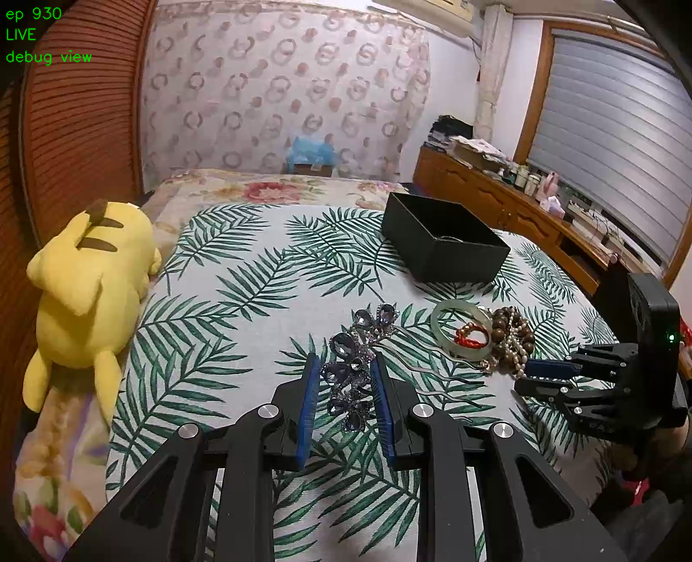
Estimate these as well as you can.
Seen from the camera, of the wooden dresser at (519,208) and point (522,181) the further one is point (522,181).
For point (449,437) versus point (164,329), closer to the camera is point (449,437).
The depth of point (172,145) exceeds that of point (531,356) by 1246mm.
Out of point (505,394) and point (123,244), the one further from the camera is point (123,244).
